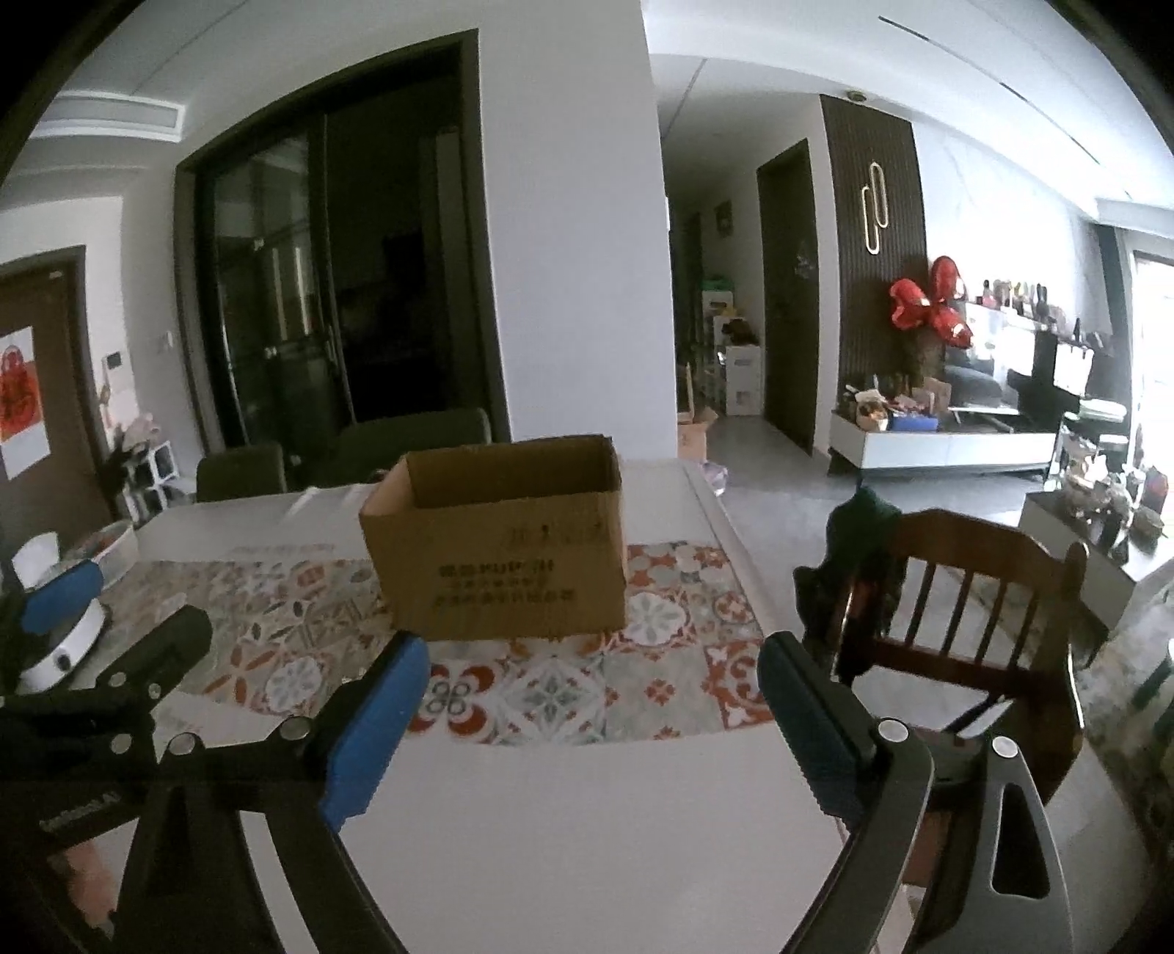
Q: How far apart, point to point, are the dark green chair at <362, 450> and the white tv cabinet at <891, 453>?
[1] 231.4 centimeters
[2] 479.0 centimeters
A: 1
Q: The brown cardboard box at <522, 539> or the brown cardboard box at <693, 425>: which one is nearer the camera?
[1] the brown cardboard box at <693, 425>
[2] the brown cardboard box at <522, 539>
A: 2
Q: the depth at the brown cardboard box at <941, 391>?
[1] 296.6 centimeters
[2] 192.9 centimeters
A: 2
